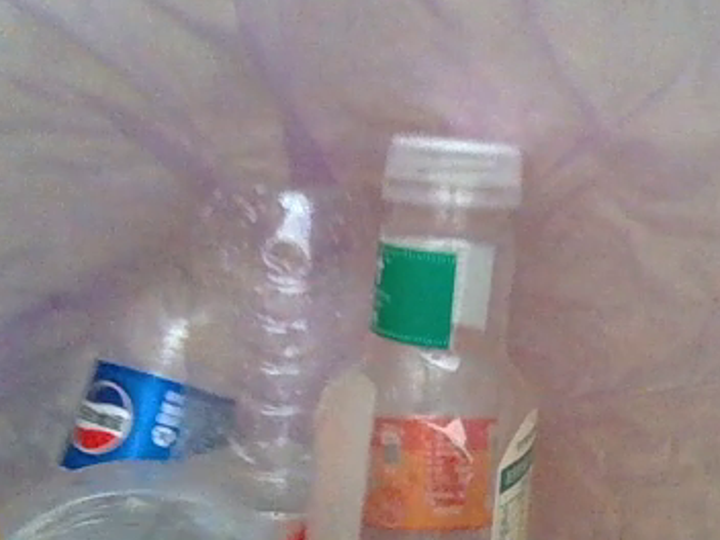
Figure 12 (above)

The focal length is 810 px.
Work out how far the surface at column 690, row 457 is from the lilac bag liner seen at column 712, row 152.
around 4 inches
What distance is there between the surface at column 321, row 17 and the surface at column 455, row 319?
around 4 inches
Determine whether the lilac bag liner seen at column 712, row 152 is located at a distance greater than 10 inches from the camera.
no
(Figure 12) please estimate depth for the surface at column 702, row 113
around 7 inches
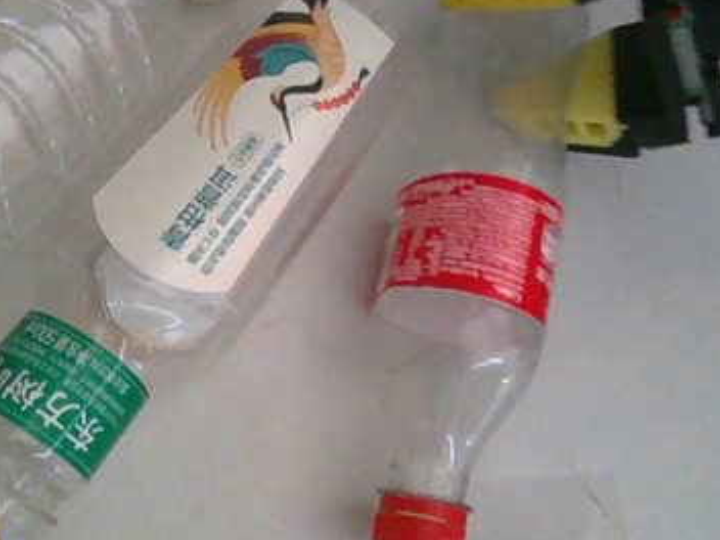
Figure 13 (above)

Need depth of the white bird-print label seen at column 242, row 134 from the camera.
around 9 inches
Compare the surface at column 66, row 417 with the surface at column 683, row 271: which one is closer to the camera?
the surface at column 66, row 417
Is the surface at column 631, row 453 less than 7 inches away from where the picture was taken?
no
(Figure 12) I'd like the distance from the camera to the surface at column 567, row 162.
around 8 inches
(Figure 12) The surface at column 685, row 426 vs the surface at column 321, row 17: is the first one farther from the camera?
yes
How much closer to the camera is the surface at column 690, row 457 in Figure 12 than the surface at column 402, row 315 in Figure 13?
2 inches
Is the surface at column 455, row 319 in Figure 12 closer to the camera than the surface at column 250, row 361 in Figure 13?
yes
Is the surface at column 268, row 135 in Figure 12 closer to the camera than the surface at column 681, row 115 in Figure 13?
yes
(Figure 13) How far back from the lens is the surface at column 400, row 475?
around 11 inches
